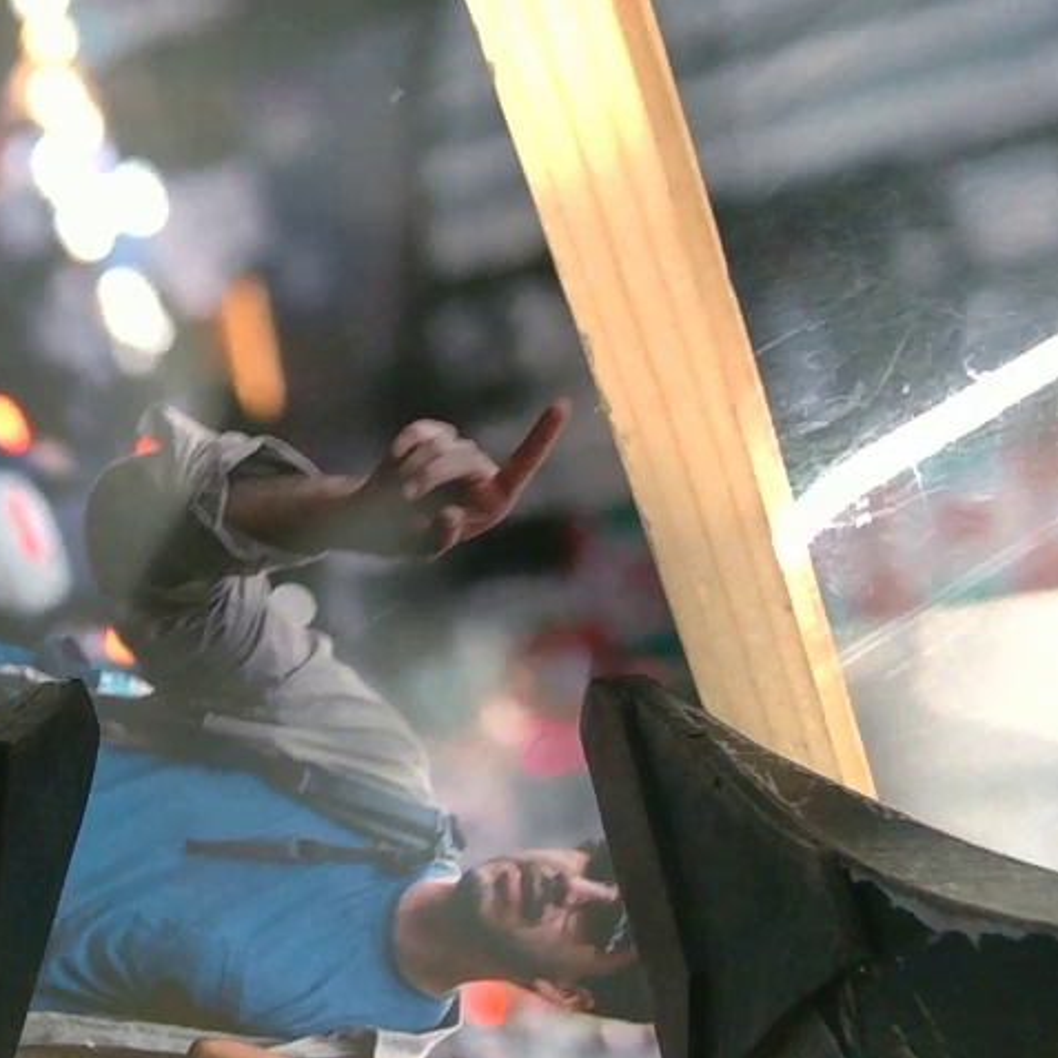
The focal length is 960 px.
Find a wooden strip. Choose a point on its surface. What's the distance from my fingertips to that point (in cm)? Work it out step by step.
Where the fingertips would meet: pixel (345, 698), depth ≈ 14.8 cm
Wooden strip: pixel (573, 49), depth ≈ 11.9 cm
Forward = object depth - fingertip depth = 11.9 - 14.8 = -2.9 cm
Right of the fingertips ≈ 3.0 cm
Down from the fingertips ≈ -8.6 cm
Total distance = √(forward² + right² + down²) = √((-2.9)² + 3.0² + (-8.6)²) = 9.6 cm
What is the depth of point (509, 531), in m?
0.146
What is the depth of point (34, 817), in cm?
12.4
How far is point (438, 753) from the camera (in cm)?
16.2
